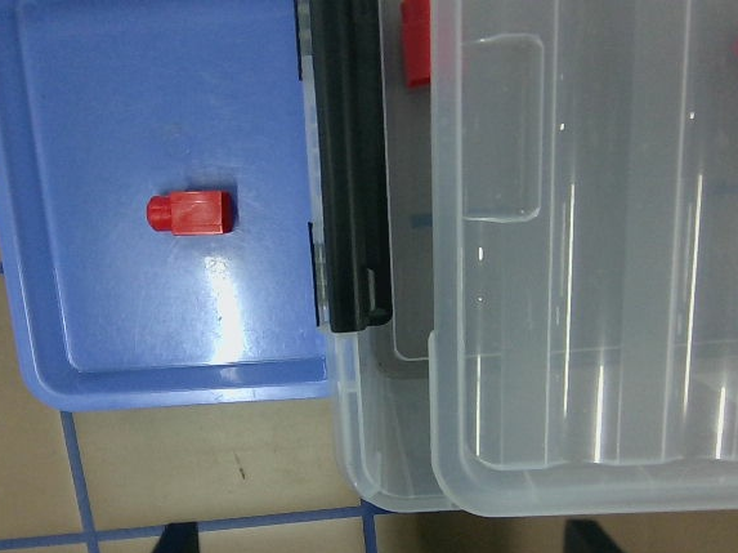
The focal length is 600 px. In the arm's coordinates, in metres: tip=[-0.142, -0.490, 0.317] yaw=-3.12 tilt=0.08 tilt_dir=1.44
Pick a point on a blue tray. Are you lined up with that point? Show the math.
Blue tray: at (117, 103)
Spot straight below the gripper: (367, 372)
Gap right in the picture ≈ -0.179 m
Gap up in the picture ≈ 0.158 m
Picture right, in the arm's axes = (cos(yaw), sin(yaw)) = (cos(-3.12), sin(-3.12)) = (-1.000, -0.022)
Picture up, in the arm's axes = (-sin(yaw), cos(yaw)) = (0.022, -1.000)
Move = gap right × picture right + gap up × picture up = -0.179 × (-1.000, -0.022) + 0.158 × (0.022, -1.000) = (0.182, -0.154) m
New position = tip + move = (-0.142, -0.490) + (0.182, -0.154) = (0.040, -0.644) m
Distance to move = √(0.182² + (-0.154)²) = 0.238 m
Lined up (within 0.02 m)? 0.238 ≥ 0.02, so no
